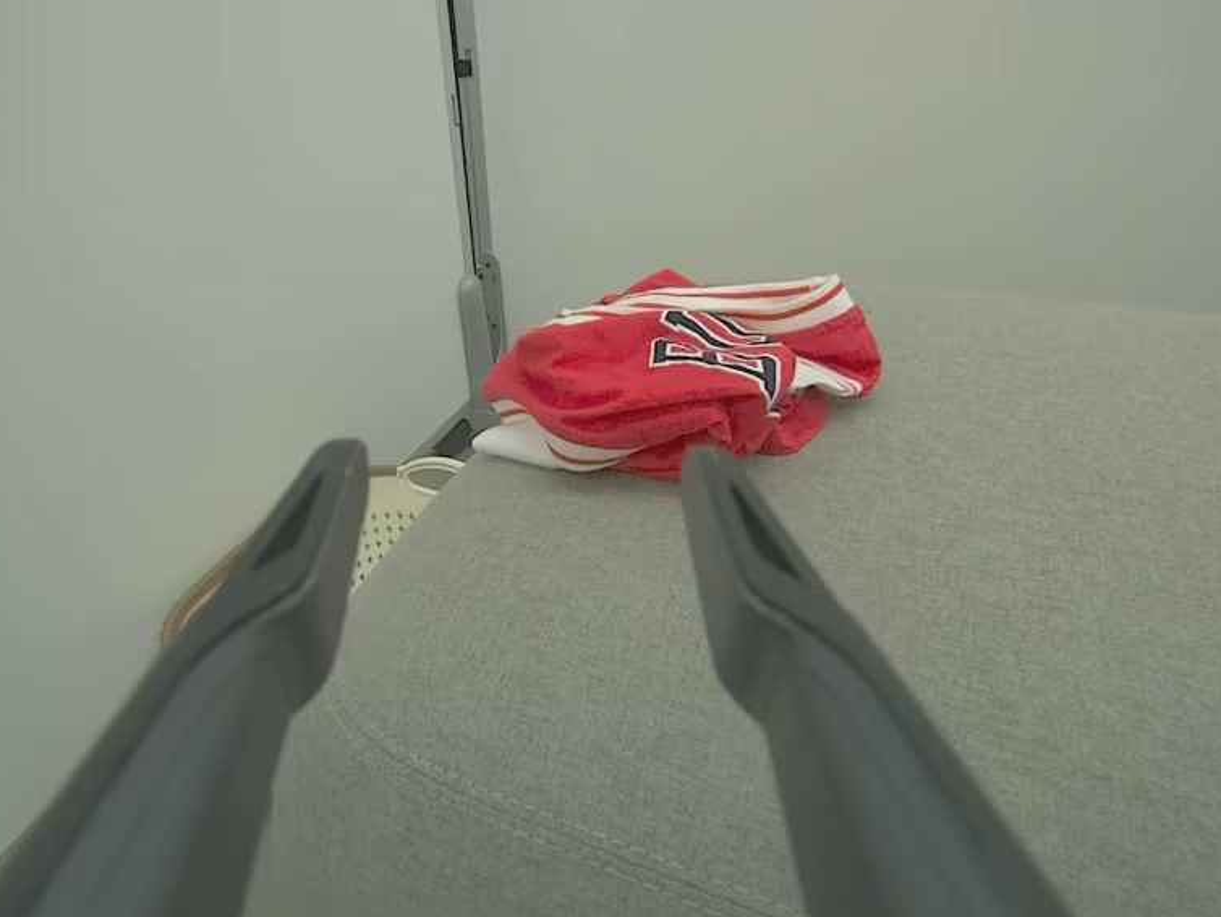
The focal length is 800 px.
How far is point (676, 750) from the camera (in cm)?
26.8
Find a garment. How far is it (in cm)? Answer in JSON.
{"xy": [676, 366], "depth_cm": 35.2}
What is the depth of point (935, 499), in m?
0.341
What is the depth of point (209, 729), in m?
0.067
